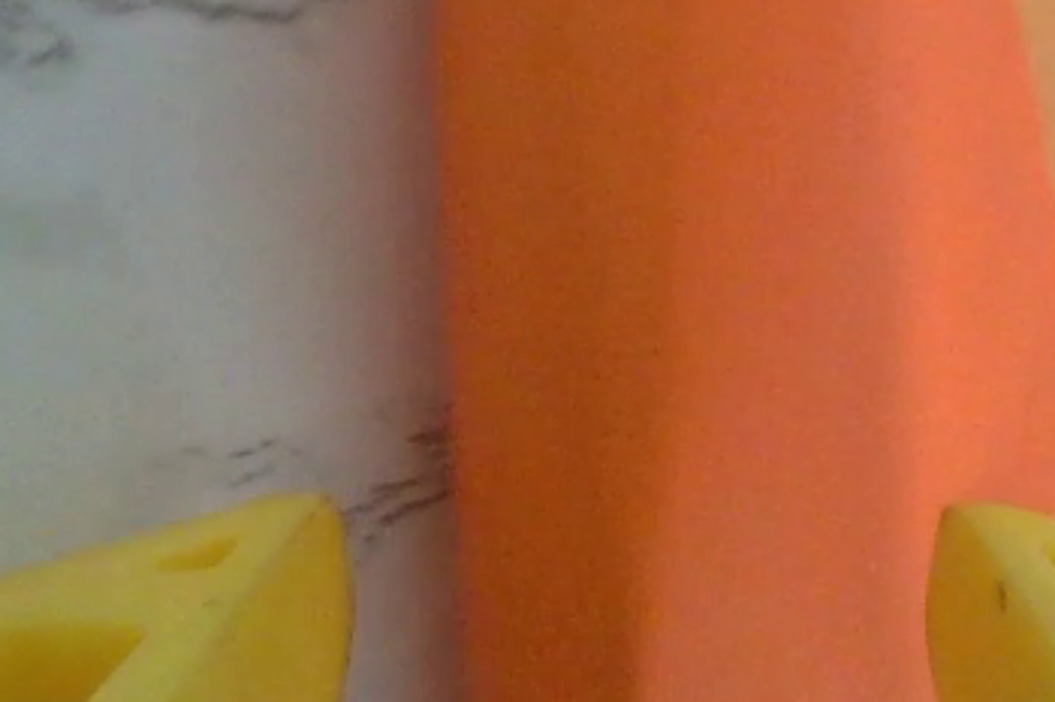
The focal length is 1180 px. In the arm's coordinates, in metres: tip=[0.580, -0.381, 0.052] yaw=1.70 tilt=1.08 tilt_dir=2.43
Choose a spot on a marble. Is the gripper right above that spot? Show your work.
Marble: at (55, 152)
Going straight down, the gripper lands at: (387, 521)
Gap right in the image ≈ -0.035 m
Gap up in the image ≈ 0.032 m
Image right, in the arm's axes = (cos(yaw), sin(yaw)) = (cos(1.70), sin(1.70)) = (-0.129, 0.992)
Image up, in the arm's axes = (-sin(yaw), cos(yaw)) = (-0.992, -0.129)
Move = gap right × image right + gap up × image up = -0.035 × (-0.129, 0.992) + 0.032 × (-0.992, -0.129) = (-0.027, -0.039) m
Target = tip + move = (0.580, -0.381) + (-0.027, -0.039) = (0.553, -0.420) m
Distance to move = √((-0.027)² + (-0.039)²) = 0.047 m
Lined up (within 0.02 m)? 0.047 ≥ 0.02, so no
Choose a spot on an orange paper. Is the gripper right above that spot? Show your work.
Orange paper: at (767, 305)
Going straight down, the gripper lands at: (387, 521)
Gap right in the image ≈ 0.032 m
Gap up in the image ≈ 0.022 m
Image right, in the arm's axes = (cos(yaw), sin(yaw)) = (cos(1.70), sin(1.70)) = (-0.129, 0.992)
Image up, in the arm's axes = (-sin(yaw), cos(yaw)) = (-0.992, -0.129)
Move = gap right × image right + gap up × image up = 0.032 × (-0.129, 0.992) + 0.022 × (-0.992, -0.129) = (-0.026, 0.029) m
Target = tip + move = (0.580, -0.381) + (-0.026, 0.029) = (0.554, -0.352) m
Distance to move = √((-0.026)² + 0.029²) = 0.039 m
Lined up (within 0.02 m)? 0.039 ≥ 0.02, so no
